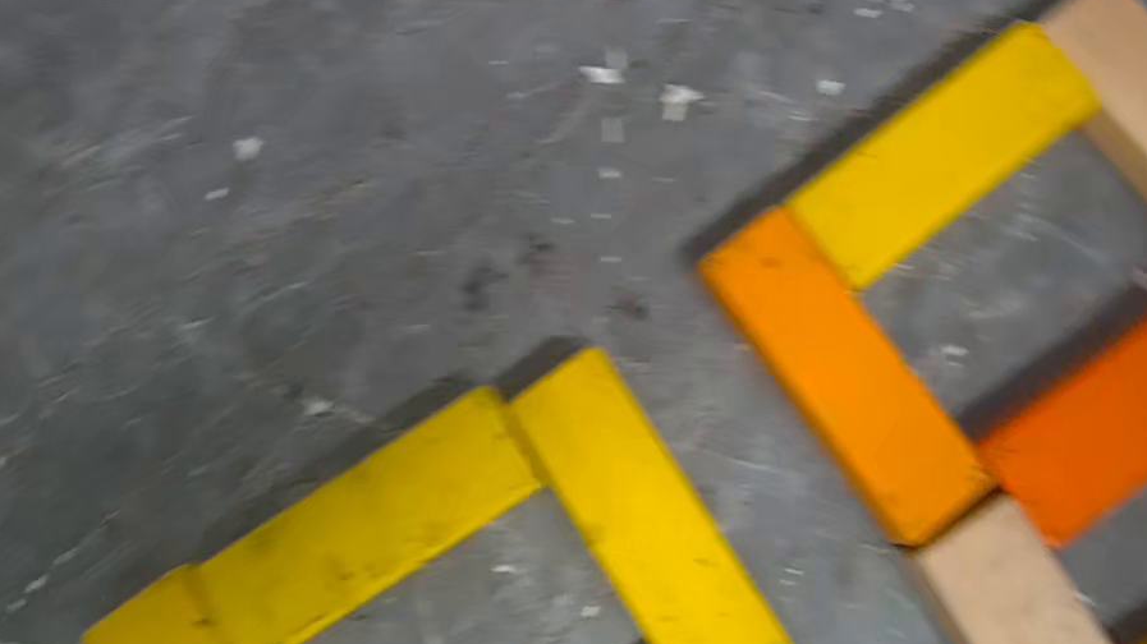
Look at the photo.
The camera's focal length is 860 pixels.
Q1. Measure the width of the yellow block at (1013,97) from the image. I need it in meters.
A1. 0.031 m.

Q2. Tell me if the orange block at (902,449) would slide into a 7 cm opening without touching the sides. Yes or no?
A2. Yes.

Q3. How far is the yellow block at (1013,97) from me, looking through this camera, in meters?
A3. 0.245 m.

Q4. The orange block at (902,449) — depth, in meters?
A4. 0.227 m.

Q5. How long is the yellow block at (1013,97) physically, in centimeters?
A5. 9.0 cm.

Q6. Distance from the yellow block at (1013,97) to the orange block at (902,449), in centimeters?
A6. 10.1 cm.

